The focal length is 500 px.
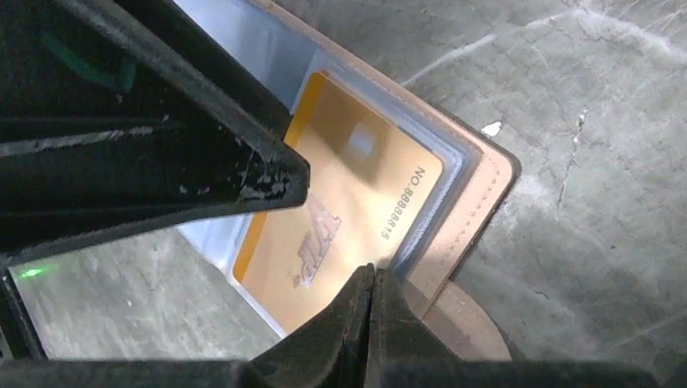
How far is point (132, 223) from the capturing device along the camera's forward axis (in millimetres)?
117

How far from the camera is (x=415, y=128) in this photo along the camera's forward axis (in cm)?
14.3

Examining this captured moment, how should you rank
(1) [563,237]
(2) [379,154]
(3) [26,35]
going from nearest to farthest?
1. (3) [26,35]
2. (1) [563,237]
3. (2) [379,154]

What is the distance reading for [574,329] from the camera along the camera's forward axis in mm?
125

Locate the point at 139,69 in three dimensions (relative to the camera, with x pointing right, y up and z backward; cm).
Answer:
(-4.1, 2.5, -10.7)

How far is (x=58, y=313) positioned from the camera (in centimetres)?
31.4

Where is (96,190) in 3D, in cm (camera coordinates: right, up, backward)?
(-5.5, 0.1, -11.6)

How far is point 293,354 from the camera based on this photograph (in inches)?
3.20

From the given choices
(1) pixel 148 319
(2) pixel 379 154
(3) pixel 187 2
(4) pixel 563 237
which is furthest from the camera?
(1) pixel 148 319

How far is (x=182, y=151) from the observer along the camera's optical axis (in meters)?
0.118

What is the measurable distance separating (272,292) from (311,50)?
3.37 inches

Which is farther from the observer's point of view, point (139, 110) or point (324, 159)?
point (324, 159)

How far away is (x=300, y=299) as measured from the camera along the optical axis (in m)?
0.174

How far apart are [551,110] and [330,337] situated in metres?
0.080

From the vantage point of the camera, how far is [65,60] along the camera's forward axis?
0.102 meters

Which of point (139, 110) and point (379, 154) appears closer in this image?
point (139, 110)

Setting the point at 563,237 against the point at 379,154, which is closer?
the point at 563,237

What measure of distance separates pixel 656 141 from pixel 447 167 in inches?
2.08

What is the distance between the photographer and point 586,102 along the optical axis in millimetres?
118

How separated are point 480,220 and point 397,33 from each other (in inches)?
2.39

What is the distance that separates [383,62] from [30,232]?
0.101 meters

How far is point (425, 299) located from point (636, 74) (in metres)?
0.083

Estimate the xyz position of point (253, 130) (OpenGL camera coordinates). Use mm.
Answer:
(-21, 15, -121)
